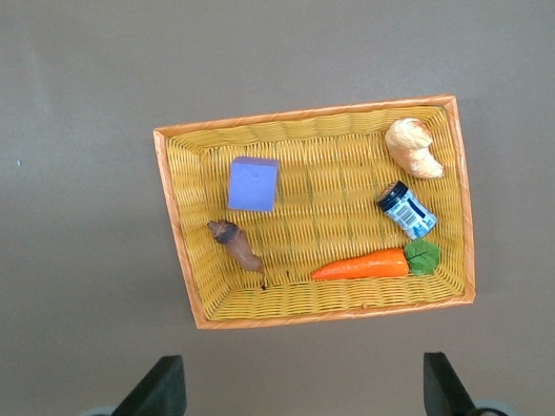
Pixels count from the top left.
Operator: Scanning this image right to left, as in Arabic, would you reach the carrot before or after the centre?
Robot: Before
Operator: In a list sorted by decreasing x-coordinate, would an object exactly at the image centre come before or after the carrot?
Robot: After
